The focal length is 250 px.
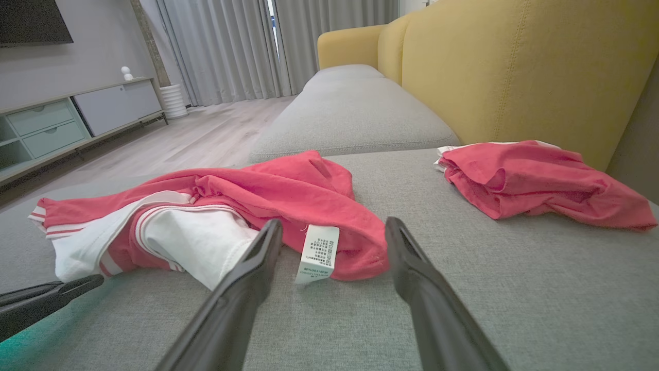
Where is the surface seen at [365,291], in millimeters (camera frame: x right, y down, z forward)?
(28, 67, 197)

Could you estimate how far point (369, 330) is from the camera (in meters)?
0.17

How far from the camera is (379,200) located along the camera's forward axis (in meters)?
0.29

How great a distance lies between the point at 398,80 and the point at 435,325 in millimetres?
1679

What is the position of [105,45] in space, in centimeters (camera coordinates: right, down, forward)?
(-221.1, -158.8, 238.4)

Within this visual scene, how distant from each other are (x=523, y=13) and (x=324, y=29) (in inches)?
127.95

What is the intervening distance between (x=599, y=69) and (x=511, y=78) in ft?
0.49

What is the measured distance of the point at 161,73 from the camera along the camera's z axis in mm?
2880

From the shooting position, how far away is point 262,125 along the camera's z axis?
2.24 m

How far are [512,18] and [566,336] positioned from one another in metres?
0.55

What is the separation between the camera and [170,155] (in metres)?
1.82

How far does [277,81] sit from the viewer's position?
343.6 cm

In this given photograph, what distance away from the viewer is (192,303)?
8.03 inches

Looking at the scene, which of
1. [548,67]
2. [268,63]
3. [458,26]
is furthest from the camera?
[268,63]

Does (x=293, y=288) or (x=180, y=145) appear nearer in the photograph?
(x=293, y=288)

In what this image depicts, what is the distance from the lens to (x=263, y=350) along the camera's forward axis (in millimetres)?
171

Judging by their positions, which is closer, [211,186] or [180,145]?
[211,186]

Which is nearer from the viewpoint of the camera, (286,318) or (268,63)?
(286,318)

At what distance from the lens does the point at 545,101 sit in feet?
1.56

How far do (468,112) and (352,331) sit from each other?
618mm

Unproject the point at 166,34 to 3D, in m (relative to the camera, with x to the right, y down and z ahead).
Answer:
(-2.128, -2.238, 3.208)

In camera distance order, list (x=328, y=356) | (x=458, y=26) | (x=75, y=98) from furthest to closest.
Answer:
(x=75, y=98), (x=458, y=26), (x=328, y=356)

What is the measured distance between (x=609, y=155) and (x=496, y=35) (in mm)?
364
